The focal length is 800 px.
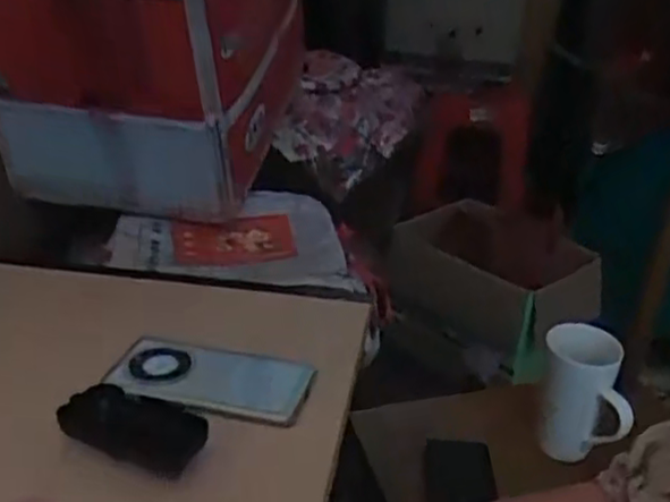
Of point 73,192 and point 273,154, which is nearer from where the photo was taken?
point 73,192

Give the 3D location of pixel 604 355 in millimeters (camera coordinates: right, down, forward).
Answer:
(309, 120, 894)

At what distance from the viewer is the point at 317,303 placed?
84.0 centimetres

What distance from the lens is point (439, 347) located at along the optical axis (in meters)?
1.628

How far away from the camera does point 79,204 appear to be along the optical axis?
1.286 meters

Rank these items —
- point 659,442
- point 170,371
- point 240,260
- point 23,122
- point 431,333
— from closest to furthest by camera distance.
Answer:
point 659,442, point 170,371, point 23,122, point 240,260, point 431,333

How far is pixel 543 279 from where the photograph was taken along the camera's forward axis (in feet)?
5.607

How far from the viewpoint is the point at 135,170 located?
1213 mm

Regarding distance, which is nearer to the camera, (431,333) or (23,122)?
(23,122)

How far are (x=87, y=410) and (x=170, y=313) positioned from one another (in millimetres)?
201

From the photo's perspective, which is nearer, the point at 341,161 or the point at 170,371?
the point at 170,371

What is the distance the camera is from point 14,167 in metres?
1.230

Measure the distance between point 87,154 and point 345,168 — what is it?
51.7 centimetres

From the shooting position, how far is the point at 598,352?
2.934 ft

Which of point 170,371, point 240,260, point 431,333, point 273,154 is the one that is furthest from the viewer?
point 431,333

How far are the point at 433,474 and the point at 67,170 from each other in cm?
70.0

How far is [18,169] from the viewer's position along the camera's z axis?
123.1 centimetres

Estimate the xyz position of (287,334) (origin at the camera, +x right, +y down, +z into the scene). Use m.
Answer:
(-0.048, 0.087, 0.840)

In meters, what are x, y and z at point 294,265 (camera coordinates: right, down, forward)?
(-0.064, 0.023, 1.290)

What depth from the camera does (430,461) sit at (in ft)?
2.952

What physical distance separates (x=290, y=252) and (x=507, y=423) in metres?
0.491

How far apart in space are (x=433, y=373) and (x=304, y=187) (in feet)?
1.589

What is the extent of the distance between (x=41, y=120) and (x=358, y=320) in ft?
1.920
